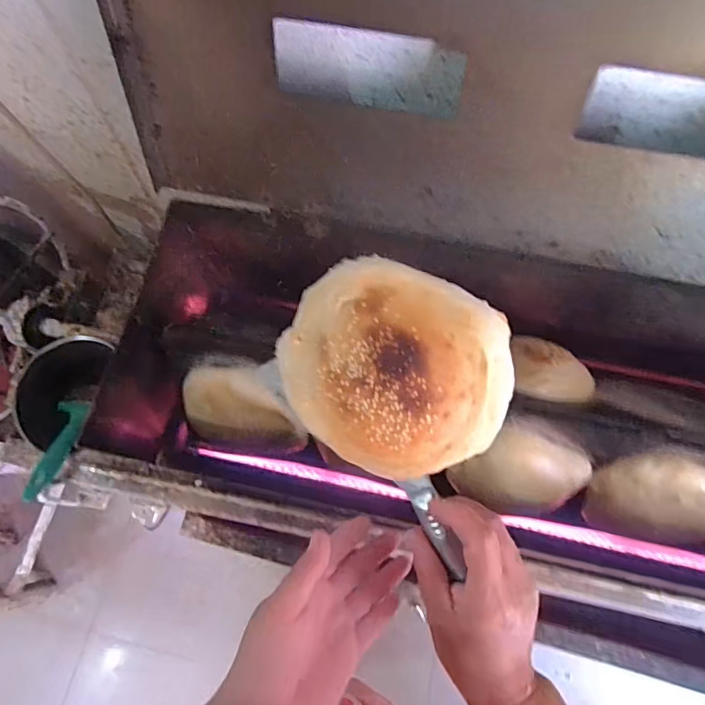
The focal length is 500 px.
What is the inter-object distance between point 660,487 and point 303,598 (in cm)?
36.9

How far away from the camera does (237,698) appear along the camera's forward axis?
290mm

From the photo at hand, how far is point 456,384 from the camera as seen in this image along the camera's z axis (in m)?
0.29

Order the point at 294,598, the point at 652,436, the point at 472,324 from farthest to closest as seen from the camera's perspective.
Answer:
the point at 652,436, the point at 294,598, the point at 472,324

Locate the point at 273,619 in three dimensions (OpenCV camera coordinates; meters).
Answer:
(-0.049, 0.167, 0.310)

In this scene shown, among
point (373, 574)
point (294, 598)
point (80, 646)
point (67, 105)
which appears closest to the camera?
point (294, 598)

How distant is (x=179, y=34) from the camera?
41.4 cm

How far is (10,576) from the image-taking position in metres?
1.05

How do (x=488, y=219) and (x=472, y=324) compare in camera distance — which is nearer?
(x=472, y=324)

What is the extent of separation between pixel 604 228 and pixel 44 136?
2.309ft

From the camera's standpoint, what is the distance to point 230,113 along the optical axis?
461 mm

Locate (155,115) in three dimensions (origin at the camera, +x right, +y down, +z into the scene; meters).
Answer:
(-0.187, -0.224, 0.469)

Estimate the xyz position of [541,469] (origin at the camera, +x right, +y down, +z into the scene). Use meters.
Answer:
(0.184, 0.113, 0.481)

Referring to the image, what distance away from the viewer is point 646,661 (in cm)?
65.4

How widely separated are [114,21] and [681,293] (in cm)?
57.6

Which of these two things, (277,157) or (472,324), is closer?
(472,324)

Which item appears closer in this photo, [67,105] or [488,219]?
[488,219]

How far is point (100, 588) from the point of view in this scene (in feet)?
3.95

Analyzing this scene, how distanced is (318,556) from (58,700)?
1216 millimetres

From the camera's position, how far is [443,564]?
1.086ft

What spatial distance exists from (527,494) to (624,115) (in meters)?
0.36

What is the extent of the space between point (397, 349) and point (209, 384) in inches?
11.27

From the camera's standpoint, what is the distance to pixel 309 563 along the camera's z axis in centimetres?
33.0
